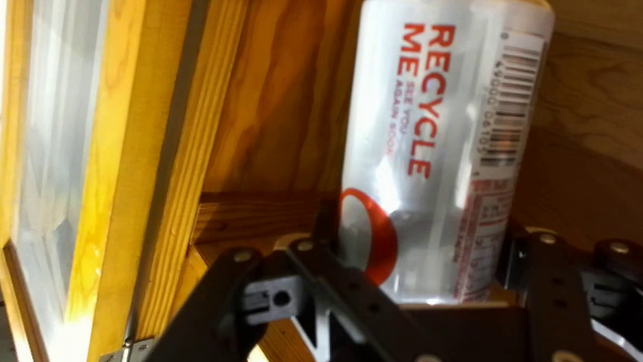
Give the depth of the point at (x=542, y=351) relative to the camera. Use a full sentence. In this image, the depth of the point at (x=542, y=351) is roughly 0.072 metres.
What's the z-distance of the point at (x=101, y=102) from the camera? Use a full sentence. From where the picture was taken, the point at (x=101, y=102) is about 0.280 metres away.
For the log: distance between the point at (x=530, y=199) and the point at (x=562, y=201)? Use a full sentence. The straight-line distance between the point at (x=530, y=199) and the point at (x=562, y=201) is 0.043 metres.
